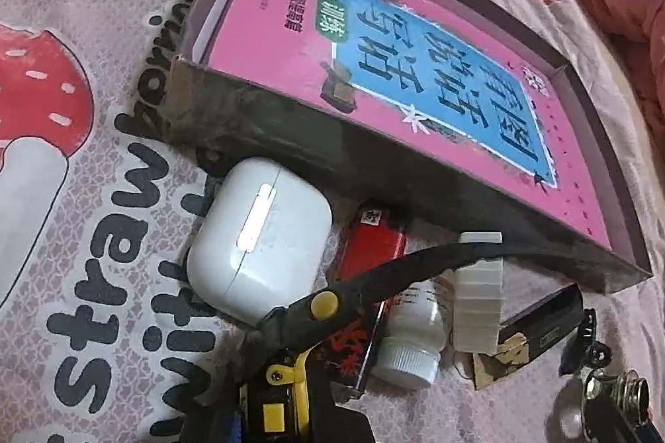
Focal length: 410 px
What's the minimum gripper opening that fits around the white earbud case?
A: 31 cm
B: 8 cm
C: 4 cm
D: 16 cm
C
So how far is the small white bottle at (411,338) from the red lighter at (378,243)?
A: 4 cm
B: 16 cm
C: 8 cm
A
